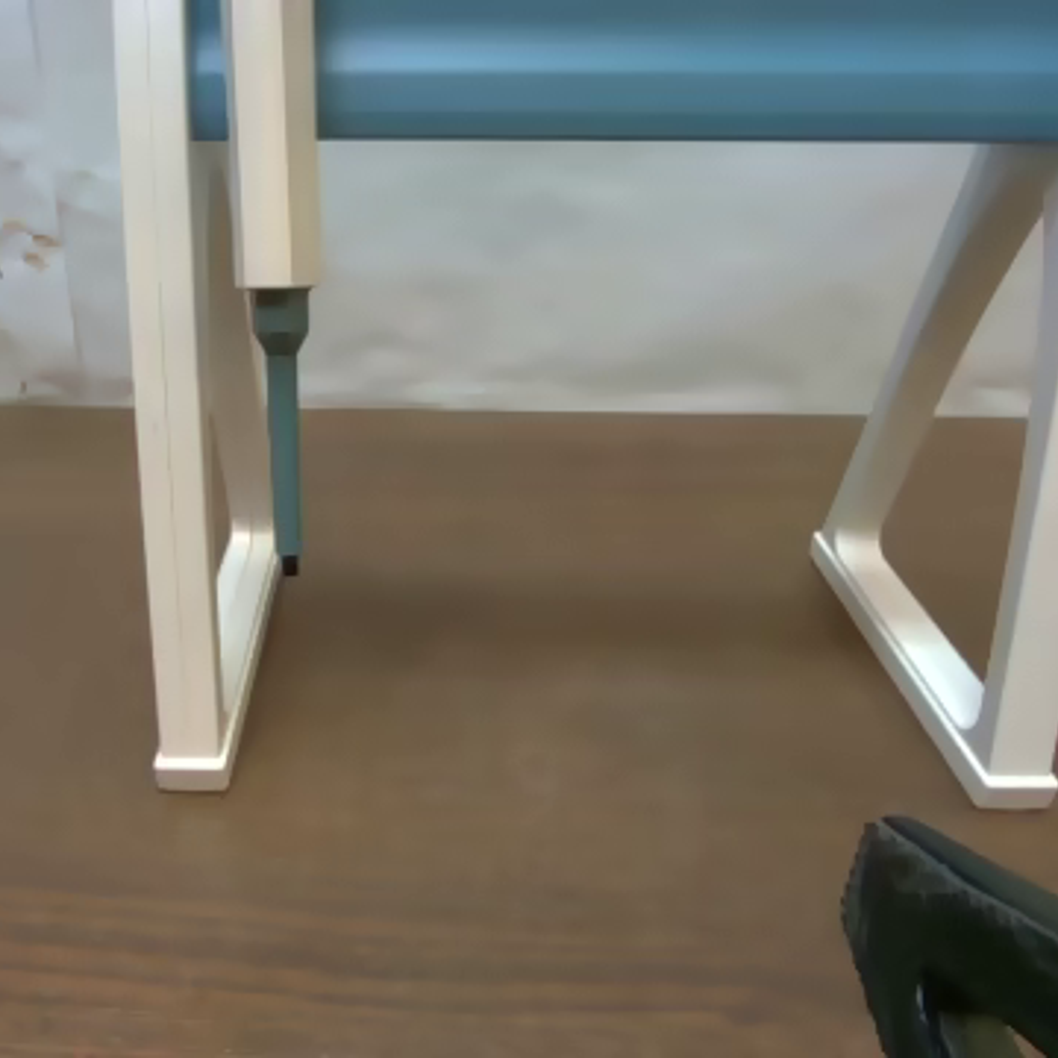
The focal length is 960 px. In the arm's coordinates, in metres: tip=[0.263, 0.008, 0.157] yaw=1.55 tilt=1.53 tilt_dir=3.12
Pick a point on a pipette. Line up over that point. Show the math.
Pipette: at (277, 324)
Where the gripper would land: below the image
Gap right in the image ≈ -0.038 m
Gap up in the image ≈ 0.194 m
Image right, in the arm's axes = (cos(yaw), sin(yaw)) = (cos(1.55), sin(1.55)) = (0.021, 1.000)
Image up, in the arm's axes = (-sin(yaw), cos(yaw)) = (-1.000, 0.021)
Move = gap right · image right + gap up · image up = -0.038 · (0.021, 1.000) + 0.194 · (-1.000, 0.021) = (-0.195, -0.034) m
New position = tip + move = (0.263, 0.008) + (-0.195, -0.034) = (0.068, -0.026) m
Length of the move = √((-0.195)² + (-0.034)²) = 0.198 m
Lined up before moving (within 0.02 m)? 0.198 ≥ 0.02, so no
